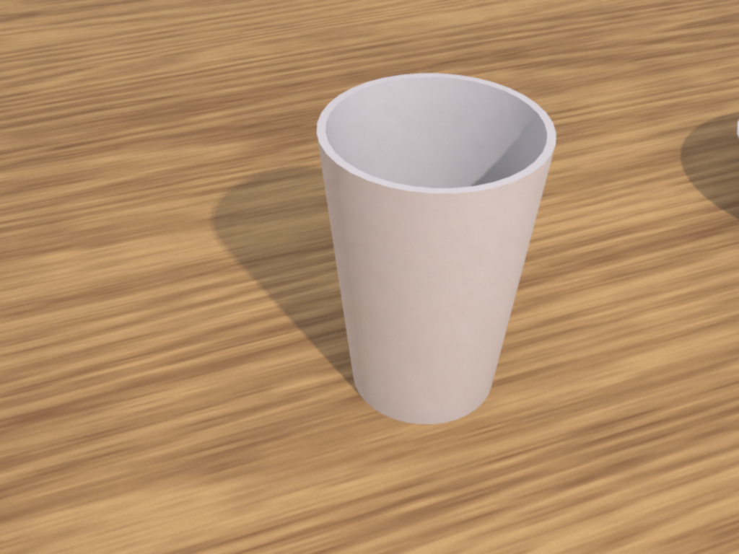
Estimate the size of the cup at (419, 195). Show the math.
True size ≈ 13.0 cm
Endpoints: (365, 401), (452, 74)
Size in pixels = √((452 - 365)² + (401 - 74)²) = 338 px
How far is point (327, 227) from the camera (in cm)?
50.0
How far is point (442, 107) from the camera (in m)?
0.383
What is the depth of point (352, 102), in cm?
36.8
